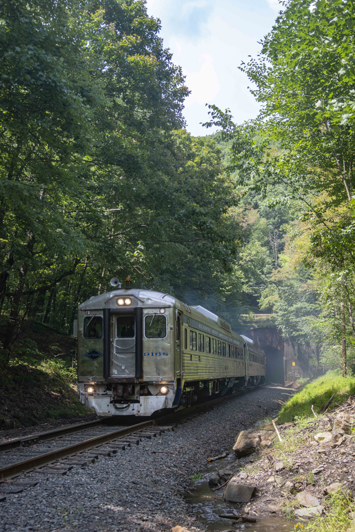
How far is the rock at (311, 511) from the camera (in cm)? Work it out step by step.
Endpoints: (294, 513), (323, 509)
True span ≈ 35.5 cm
Apparent span = √((323 − 294)² + (513 − 509)²) = 29 px
Focal length ≈ 440 px
Depth = focal length × true span ÷ apparent span = 440 × 35.5 ÷ 29 = 538.6 cm
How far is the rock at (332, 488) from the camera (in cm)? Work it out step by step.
Endpoints: (323, 493), (341, 483)
True span ≈ 24.6 cm
Apparent span = √((341 − 323)² + (493 − 483)²) = 21 px
Depth = focal length × true span ÷ apparent span = 440 × 24.6 ÷ 21 = 515.4 cm
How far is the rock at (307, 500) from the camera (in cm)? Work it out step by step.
Endpoints: (297, 493), (318, 505)
True span ≈ 31.0 cm
Apparent span = √((318 − 297)² + (505 − 493)²) = 24 px
Depth = focal length × true span ÷ apparent span = 440 × 31.0 ÷ 24 = 568.3 cm
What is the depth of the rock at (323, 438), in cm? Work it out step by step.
Endpoints: (314, 438), (331, 435)
True span ≈ 31.1 cm
Apparent span = √((331 − 314)² + (438 − 435)²) = 17 px
Depth = focal length × true span ÷ apparent span = 440 × 31.1 ÷ 17 = 804.9 cm
